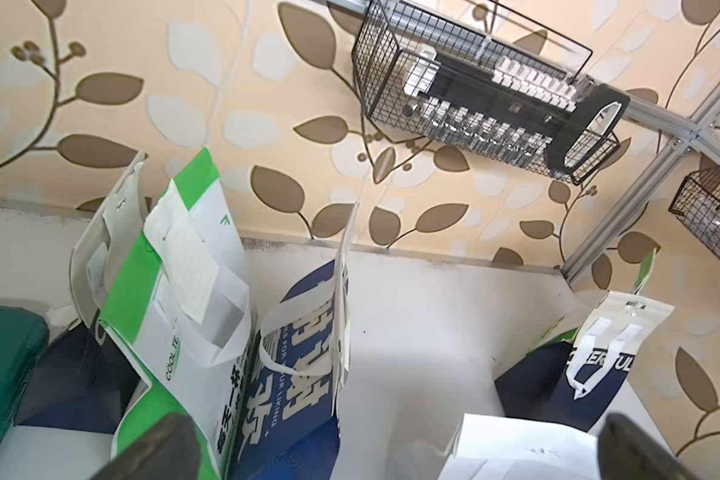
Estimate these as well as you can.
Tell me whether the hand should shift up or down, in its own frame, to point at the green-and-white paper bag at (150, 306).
down

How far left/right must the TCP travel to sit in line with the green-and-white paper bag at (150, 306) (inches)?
left by 7.5

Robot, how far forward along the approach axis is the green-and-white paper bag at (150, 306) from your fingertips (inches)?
7.3

